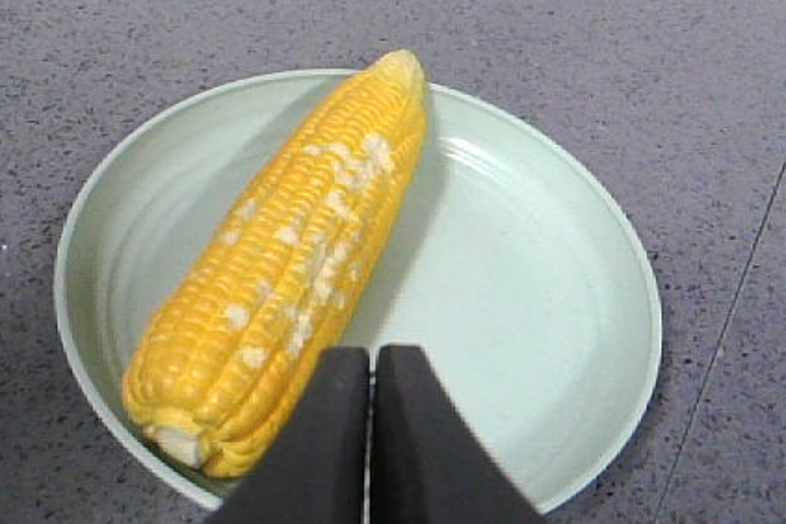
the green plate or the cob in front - the cob
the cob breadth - 1.9 in
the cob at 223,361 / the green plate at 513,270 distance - 4.7 in
